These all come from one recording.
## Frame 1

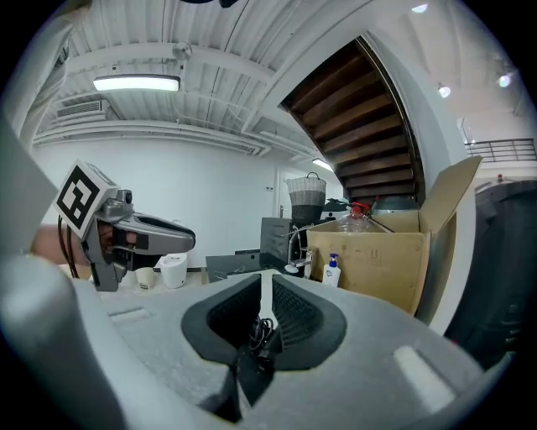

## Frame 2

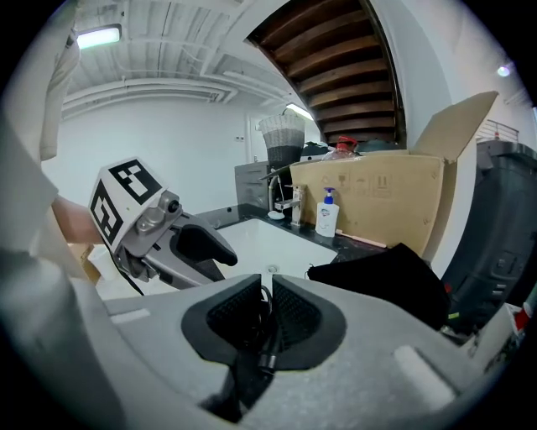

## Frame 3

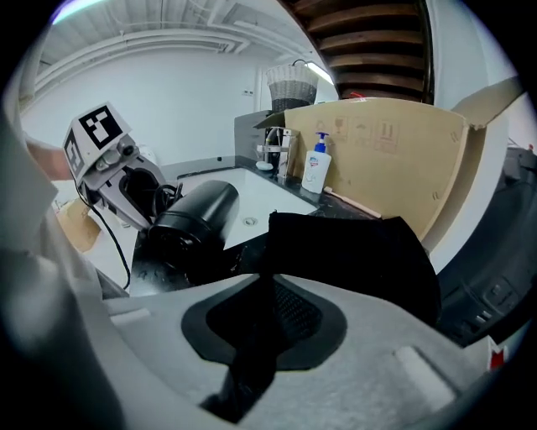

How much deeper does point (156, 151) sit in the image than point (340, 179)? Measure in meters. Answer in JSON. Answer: {"answer_m": 1.22}
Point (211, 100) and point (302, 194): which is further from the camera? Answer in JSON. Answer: {"answer": "point (211, 100)"}
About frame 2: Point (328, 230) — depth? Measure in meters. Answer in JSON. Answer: {"answer_m": 0.41}
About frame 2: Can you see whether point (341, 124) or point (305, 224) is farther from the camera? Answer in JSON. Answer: {"answer": "point (341, 124)"}
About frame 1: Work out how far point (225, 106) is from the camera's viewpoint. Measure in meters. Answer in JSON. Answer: {"answer_m": 1.68}
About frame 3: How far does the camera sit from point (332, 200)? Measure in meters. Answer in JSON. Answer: {"answer_m": 0.33}
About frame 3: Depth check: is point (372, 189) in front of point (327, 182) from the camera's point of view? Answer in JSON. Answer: {"answer": true}
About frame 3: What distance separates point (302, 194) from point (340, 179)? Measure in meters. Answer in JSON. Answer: {"answer_m": 0.12}
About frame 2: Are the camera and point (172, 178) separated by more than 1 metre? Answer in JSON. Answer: {"answer": true}
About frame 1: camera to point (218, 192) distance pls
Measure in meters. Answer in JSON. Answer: {"answer_m": 2.42}
